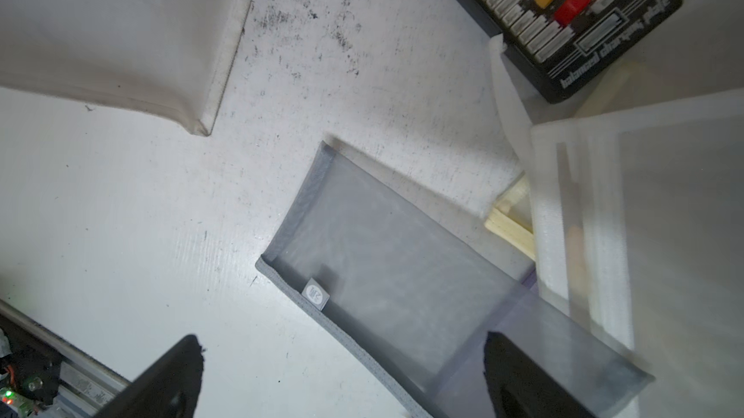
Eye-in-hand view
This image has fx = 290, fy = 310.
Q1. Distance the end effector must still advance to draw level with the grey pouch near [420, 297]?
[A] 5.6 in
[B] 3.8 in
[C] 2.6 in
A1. B

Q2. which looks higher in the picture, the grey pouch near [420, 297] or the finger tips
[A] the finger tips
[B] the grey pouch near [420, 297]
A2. B

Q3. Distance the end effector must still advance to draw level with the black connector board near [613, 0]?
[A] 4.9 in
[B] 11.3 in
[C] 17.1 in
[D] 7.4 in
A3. A

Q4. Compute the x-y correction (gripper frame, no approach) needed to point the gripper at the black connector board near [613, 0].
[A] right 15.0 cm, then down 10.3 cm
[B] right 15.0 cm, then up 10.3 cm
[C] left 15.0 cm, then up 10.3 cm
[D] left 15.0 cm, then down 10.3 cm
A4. B

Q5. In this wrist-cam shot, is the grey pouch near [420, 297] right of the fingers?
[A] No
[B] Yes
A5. B

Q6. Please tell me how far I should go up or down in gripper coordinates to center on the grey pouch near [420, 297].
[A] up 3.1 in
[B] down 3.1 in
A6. B

